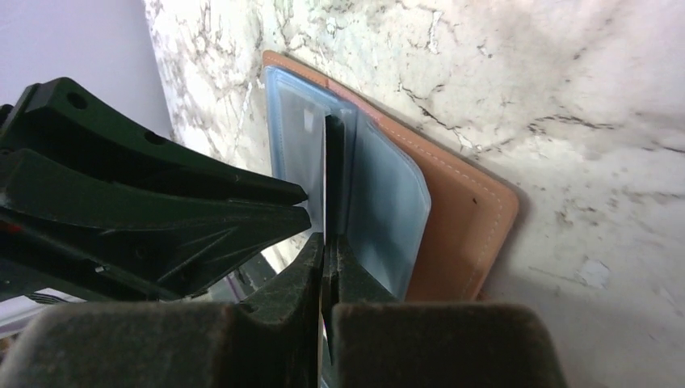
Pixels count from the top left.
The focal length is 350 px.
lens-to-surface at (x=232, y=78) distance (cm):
28.1
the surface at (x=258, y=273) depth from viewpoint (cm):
38.8
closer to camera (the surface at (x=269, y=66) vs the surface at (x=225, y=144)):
surface at (x=269, y=66)
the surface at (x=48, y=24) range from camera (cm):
53.6
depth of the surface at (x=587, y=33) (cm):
7.3
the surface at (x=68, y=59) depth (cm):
56.4
